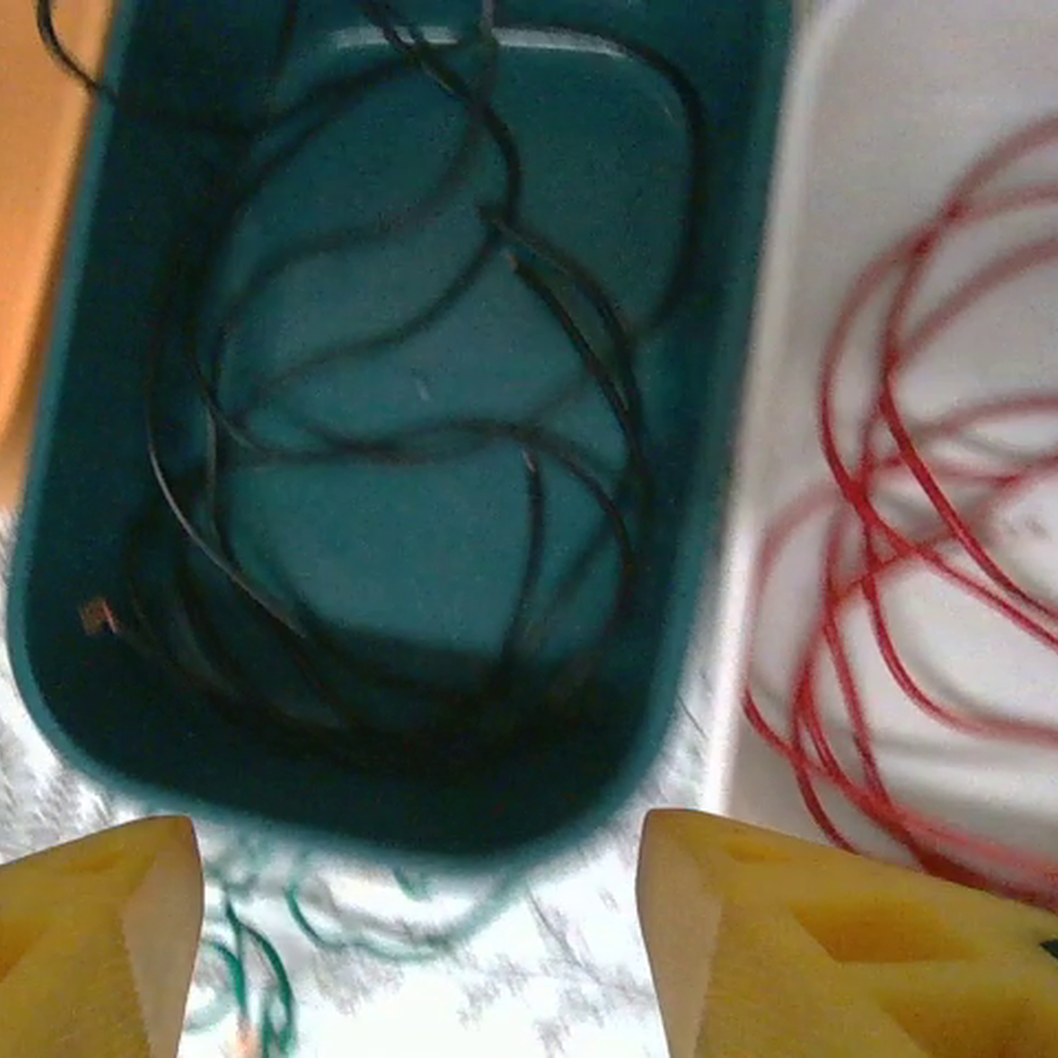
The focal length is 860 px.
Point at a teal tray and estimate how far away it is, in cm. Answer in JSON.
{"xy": [358, 750], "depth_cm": 24.7}
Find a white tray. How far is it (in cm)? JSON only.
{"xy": [889, 223], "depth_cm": 23.2}
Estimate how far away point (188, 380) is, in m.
0.266
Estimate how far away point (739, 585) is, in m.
0.178
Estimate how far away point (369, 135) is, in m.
0.267
